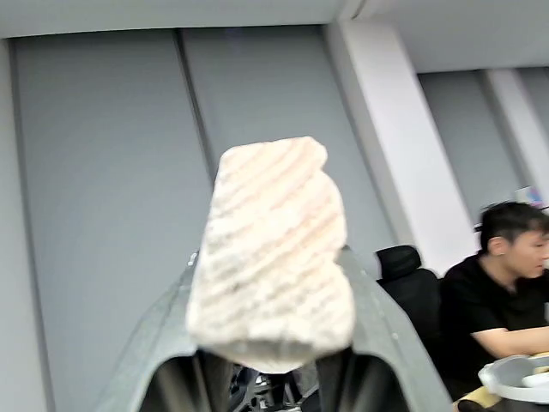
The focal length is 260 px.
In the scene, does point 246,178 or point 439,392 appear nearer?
point 439,392

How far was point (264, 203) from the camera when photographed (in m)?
0.067

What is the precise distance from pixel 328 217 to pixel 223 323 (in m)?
0.037

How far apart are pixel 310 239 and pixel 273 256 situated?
0.035ft

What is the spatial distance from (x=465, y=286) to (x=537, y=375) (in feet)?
1.441

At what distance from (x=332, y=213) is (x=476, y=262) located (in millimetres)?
1181

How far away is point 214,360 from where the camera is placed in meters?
0.061

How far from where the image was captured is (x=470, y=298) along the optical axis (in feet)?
3.042

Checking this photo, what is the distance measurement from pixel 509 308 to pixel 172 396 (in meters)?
1.235

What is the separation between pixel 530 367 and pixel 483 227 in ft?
1.647

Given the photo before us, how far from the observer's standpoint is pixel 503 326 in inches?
34.71

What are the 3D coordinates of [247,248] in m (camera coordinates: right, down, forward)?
(-0.007, 0.007, 0.062)

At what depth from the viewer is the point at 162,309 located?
6.2 cm

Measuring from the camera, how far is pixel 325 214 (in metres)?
0.070

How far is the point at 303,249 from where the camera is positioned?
6.4cm

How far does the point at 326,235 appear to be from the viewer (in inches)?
2.67

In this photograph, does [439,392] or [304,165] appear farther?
[304,165]

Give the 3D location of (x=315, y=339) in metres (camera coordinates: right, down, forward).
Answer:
(0.009, 0.026, 0.056)

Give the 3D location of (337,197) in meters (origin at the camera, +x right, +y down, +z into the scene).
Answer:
(0.018, -0.007, 0.075)

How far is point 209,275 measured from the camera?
6.3cm
